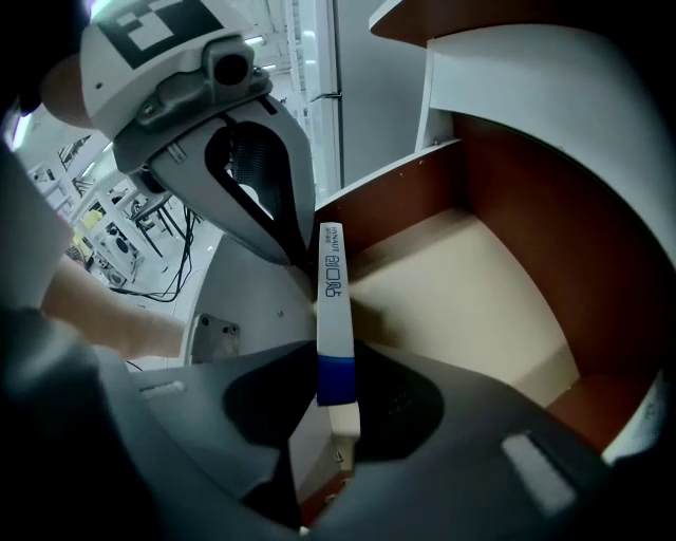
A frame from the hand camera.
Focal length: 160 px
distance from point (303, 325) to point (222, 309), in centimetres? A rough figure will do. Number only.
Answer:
11
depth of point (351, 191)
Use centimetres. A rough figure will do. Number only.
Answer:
17
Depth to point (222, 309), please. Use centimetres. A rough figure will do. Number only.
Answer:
11
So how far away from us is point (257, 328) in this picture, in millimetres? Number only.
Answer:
133
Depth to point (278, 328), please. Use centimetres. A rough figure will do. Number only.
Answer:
16
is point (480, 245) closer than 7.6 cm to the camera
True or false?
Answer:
false
